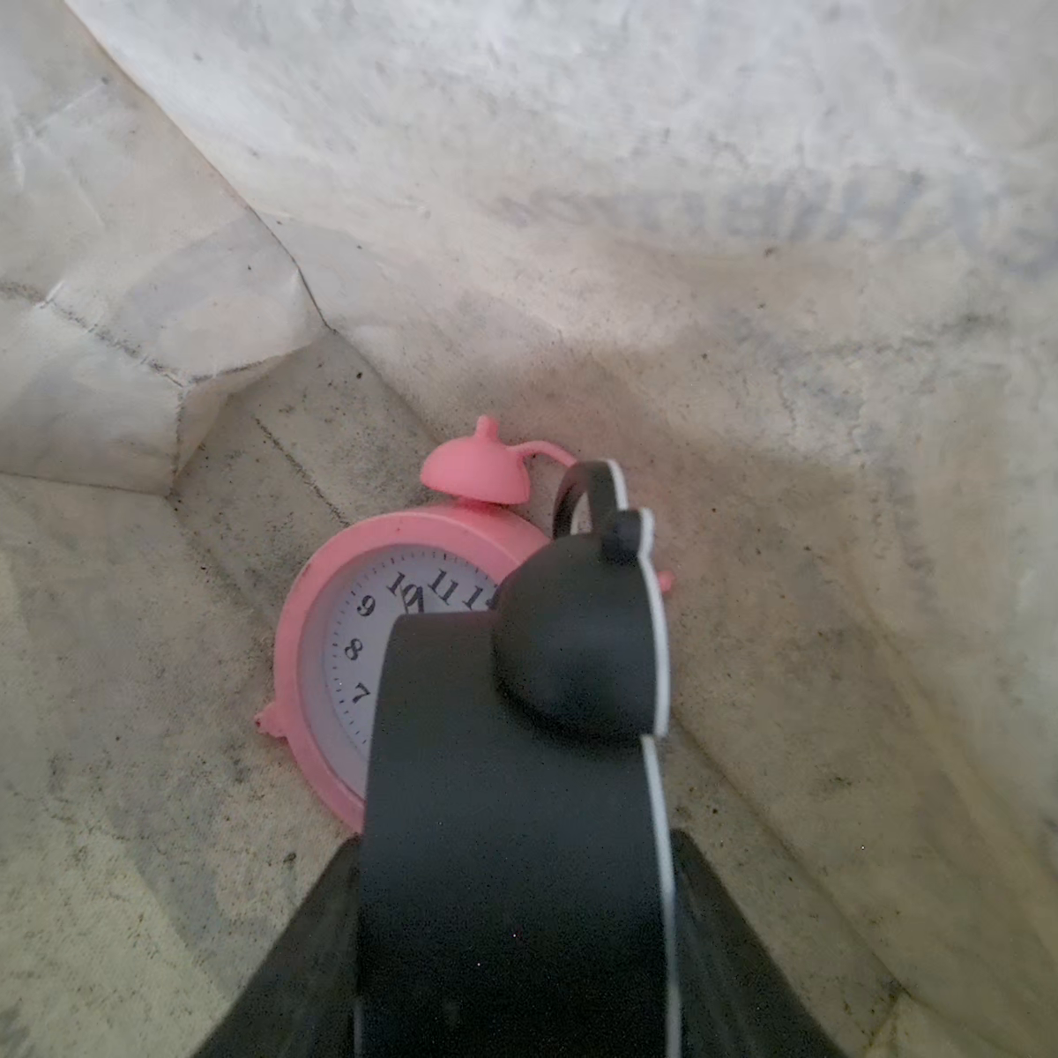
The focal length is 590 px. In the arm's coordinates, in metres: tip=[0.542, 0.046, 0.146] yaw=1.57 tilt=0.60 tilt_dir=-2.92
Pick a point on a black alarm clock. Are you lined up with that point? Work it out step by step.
Black alarm clock: pixel (509, 778)
Going straight down, the gripper lands at: (516, 863)
Gap right in the picture ~ 0.002 m
Gap up in the picture ~ 0.017 m
Picture right, in the arm's axes = (cos(yaw), sin(yaw)) = (cos(1.57), sin(1.57)) = (0.001, 1.000)
Picture up, in the arm's axes = (-sin(yaw), cos(yaw)) = (-1.000, 0.001)
Move = gap right * picture right + gap up * picture up = 0.002 * (0.001, 1.000) + 0.017 * (-1.000, 0.001) = (-0.017, 0.002) m
Target = tip + move = (0.542, 0.046) + (-0.017, 0.002) = (0.525, 0.048) m
Length of the move = sqrt((-0.017)**2 + 0.002**2) = 0.017 m
Lined up (within 0.02 m)? 0.017 < 0.02, so yes
